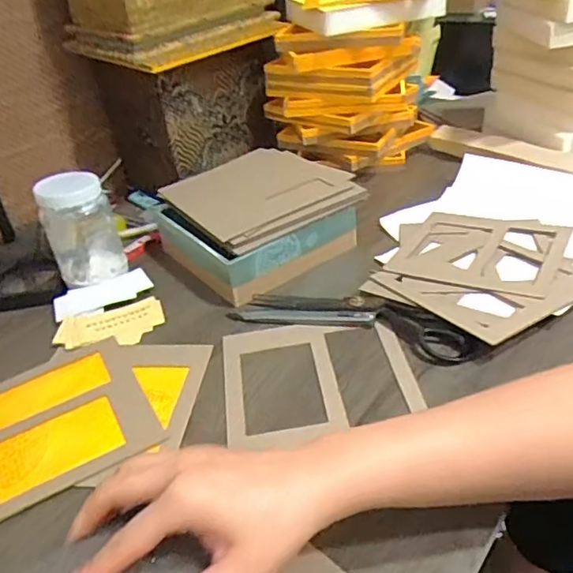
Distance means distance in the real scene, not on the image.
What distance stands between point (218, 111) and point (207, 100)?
2.8 centimetres

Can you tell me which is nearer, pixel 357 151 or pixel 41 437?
pixel 41 437

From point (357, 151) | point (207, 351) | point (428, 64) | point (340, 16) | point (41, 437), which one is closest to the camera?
point (41, 437)

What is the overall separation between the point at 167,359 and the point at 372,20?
511mm

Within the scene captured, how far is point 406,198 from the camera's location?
0.84 metres

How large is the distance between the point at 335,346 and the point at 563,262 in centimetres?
27.1

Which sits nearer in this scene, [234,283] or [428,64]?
[234,283]

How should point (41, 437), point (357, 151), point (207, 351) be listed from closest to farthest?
1. point (41, 437)
2. point (207, 351)
3. point (357, 151)

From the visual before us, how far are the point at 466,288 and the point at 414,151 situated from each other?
41.4 centimetres

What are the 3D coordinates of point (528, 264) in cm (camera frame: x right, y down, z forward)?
(26.8, -2.5, 62.6)

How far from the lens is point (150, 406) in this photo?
0.51 meters

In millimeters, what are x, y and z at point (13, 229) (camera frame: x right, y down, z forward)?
(-366, -77, 757)

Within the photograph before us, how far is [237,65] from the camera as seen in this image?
80.0 centimetres

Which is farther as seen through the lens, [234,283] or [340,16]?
[340,16]

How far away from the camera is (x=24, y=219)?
29.80 inches

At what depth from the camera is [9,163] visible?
0.75m

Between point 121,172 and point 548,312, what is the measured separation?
2.106ft

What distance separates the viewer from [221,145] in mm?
851

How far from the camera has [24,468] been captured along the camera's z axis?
0.47 meters

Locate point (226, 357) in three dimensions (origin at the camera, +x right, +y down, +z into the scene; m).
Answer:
(-0.060, 0.070, 0.559)

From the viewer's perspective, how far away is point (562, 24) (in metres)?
0.70

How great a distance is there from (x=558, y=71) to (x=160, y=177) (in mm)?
570

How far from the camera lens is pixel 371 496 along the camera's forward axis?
1.077ft
